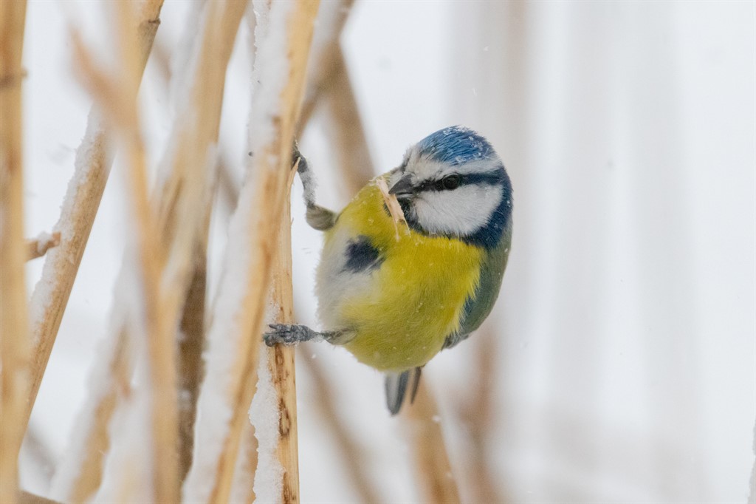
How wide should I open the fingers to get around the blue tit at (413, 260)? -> 6.2 cm
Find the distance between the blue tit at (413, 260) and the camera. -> 28.1 cm
